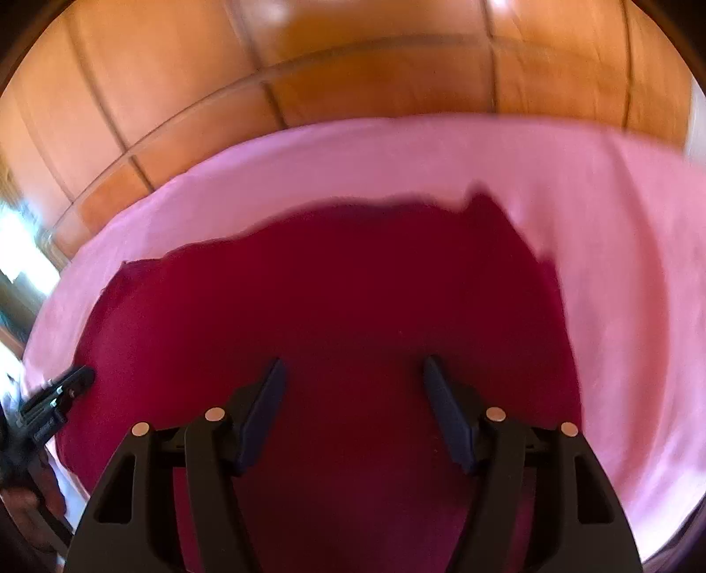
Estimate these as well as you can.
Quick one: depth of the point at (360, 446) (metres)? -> About 0.102 meters.
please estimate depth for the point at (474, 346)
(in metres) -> About 0.118 meters.
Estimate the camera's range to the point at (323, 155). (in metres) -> About 0.333 meters.
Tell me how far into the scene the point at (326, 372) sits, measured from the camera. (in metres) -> About 0.126 meters.
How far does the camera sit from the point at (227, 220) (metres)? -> About 0.302 meters.
